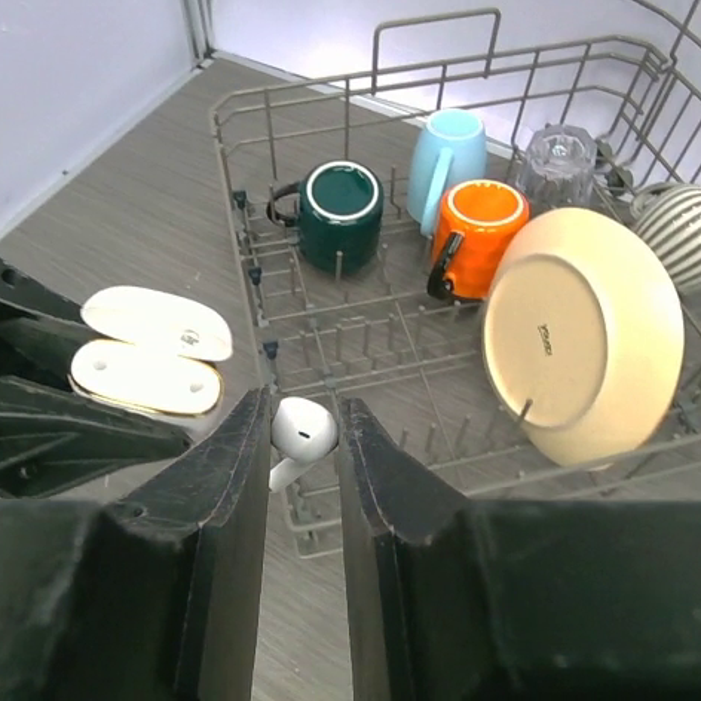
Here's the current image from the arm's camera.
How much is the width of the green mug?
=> The green mug is roughly 105 mm across.
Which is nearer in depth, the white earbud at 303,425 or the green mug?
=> Between the white earbud at 303,425 and the green mug, the one closer to the camera is the white earbud.
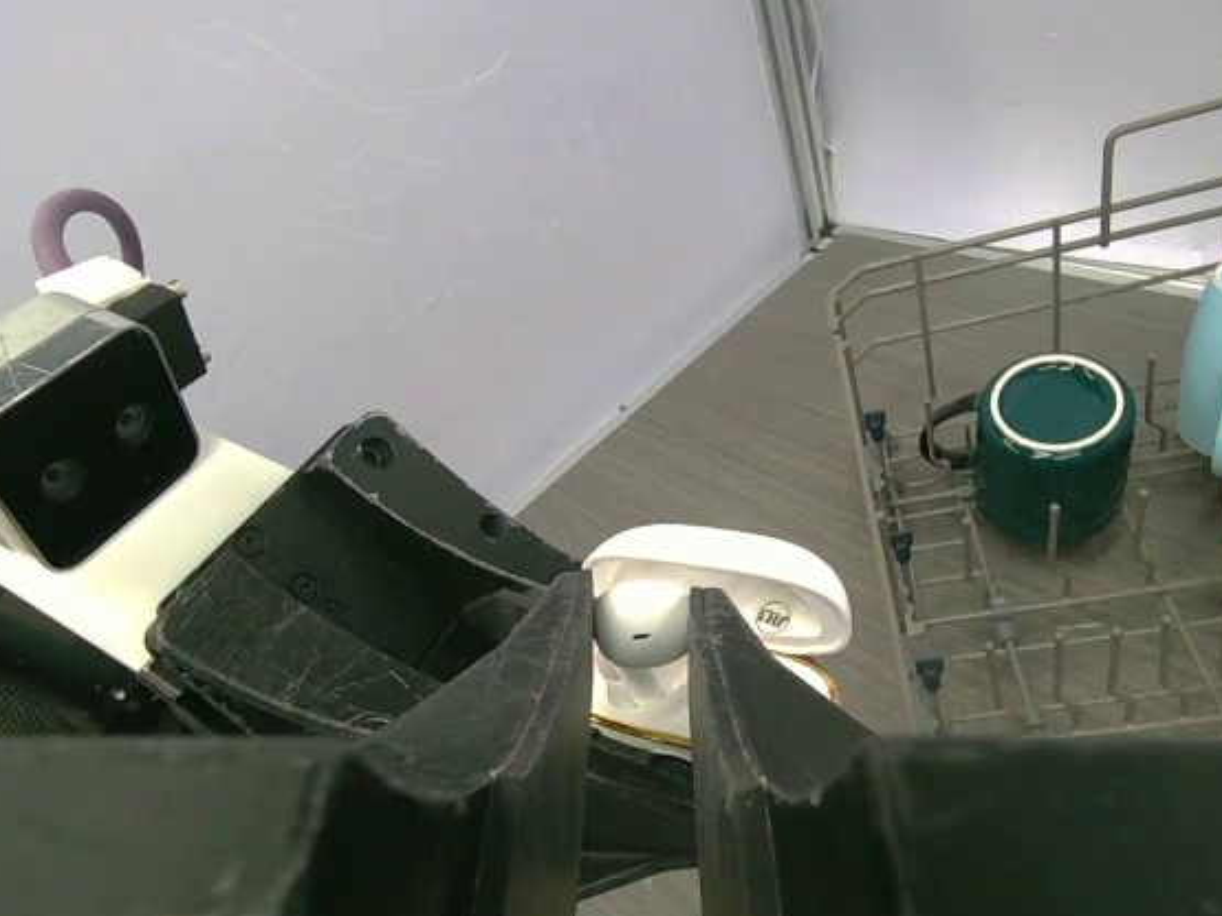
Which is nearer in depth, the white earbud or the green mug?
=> Between the white earbud and the green mug, the one closer to the camera is the white earbud.
